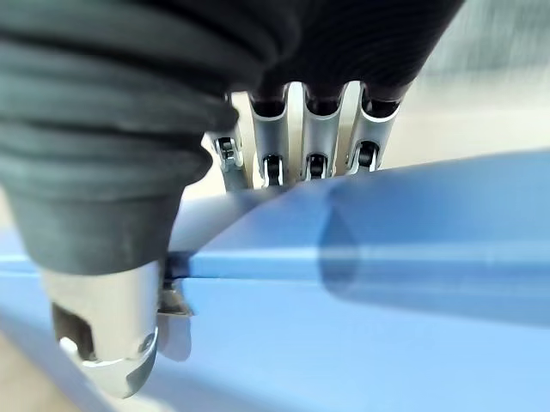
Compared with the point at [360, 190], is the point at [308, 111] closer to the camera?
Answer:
no
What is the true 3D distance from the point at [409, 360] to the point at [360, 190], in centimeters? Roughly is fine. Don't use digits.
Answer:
five centimetres
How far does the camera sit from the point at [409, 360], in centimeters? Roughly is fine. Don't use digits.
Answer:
seven centimetres
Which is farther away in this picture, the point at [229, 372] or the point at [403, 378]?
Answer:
the point at [229, 372]
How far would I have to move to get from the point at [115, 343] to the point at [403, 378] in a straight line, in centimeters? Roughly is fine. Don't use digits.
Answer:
eight centimetres
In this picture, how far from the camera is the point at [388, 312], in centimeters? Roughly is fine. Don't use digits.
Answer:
six centimetres
